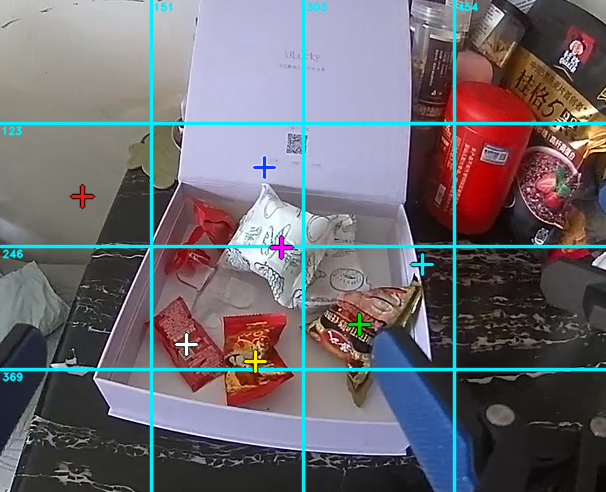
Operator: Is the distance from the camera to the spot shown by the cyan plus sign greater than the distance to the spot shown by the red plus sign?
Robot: Nope.
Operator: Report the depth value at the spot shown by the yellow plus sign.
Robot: About 29.6 cm.
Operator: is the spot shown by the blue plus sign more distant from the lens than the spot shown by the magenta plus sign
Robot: Yep.
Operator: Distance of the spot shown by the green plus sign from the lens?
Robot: About 30.2 cm.
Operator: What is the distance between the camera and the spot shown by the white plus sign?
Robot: About 31.0 cm.
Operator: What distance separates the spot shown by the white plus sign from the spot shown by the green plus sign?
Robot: About 13.4 cm.
